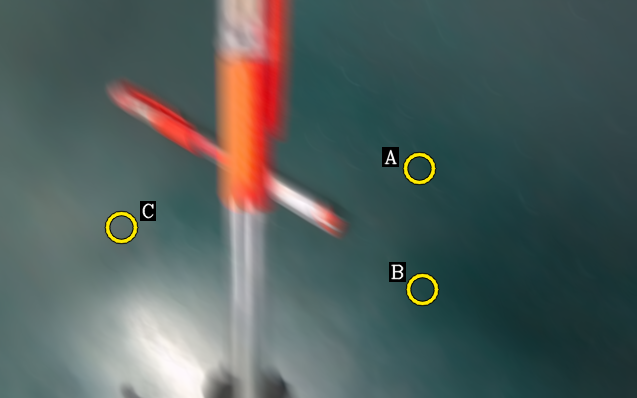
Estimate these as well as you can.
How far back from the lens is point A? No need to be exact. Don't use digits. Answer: nineteen centimetres
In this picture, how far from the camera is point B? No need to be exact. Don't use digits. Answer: eighteen centimetres
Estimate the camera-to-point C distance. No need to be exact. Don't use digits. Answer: twenty-one centimetres
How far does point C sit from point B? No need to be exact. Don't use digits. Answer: sixteen centimetres
